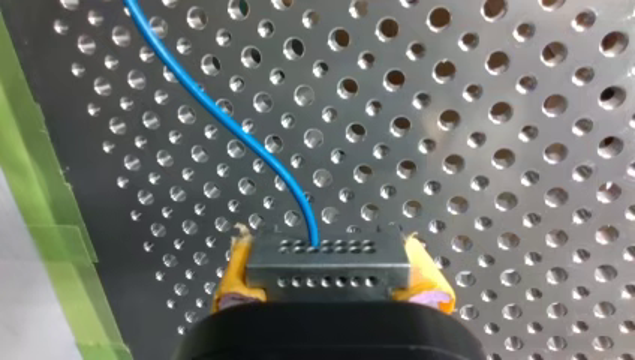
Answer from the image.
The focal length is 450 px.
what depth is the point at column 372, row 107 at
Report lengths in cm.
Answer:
19.9 cm or so.
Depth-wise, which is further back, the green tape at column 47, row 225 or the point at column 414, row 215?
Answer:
That's the green tape at column 47, row 225.
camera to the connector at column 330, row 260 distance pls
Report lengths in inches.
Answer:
Roughly 4.4 in from the viewpoint.
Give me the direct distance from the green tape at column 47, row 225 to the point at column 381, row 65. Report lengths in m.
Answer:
roughly 0.217 m
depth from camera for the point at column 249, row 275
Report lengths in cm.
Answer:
Approximately 11.3 cm.
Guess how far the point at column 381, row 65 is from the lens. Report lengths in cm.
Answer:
18.8 cm from the camera.
